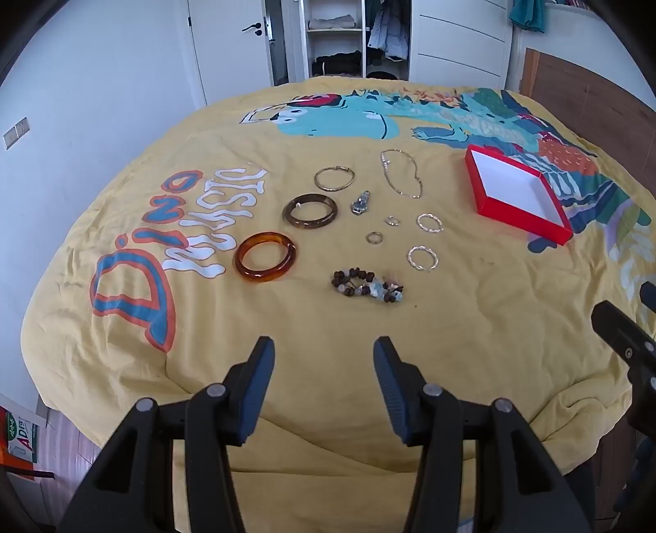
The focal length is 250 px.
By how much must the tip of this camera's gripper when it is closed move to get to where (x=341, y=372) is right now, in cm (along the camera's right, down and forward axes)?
(1.5, 5.0, 8.2)

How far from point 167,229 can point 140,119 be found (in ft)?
5.682

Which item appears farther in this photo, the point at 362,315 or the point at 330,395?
the point at 362,315

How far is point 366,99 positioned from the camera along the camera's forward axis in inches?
27.59

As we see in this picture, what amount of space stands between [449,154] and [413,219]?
0.261 meters

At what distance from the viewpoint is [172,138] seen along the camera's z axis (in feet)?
2.187

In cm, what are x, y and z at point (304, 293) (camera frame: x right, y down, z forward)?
(-2.1, 1.8, 26.4)

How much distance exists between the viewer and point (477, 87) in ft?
2.710

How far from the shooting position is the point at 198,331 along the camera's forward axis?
0.769ft

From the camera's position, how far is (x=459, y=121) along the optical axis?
1.994 feet

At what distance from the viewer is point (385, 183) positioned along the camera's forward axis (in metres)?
0.396

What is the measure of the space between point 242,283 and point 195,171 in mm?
346

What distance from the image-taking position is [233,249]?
0.305 metres

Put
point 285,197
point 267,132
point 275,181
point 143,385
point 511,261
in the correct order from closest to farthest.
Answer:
point 143,385, point 511,261, point 285,197, point 275,181, point 267,132

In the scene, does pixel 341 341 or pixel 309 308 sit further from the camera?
pixel 309 308

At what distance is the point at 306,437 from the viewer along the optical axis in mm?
182

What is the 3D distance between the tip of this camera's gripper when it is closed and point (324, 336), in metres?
0.106

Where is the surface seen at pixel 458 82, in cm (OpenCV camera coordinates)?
(87.9, -128.1, 111.0)

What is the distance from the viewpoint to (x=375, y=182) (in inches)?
15.73

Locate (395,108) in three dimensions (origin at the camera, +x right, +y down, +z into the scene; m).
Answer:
(0.233, -0.552, 0.668)

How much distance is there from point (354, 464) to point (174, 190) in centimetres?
52.6

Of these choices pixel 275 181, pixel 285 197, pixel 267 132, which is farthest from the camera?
pixel 267 132

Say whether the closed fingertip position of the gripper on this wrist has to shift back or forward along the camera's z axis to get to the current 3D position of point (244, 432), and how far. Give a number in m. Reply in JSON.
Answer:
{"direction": "back", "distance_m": 0.066}

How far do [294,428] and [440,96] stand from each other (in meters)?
1.246

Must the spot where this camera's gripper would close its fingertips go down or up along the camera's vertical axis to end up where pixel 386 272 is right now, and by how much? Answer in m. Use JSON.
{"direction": "up", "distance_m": 0.040}

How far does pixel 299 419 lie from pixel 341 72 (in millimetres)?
1862

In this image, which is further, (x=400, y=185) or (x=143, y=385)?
(x=400, y=185)
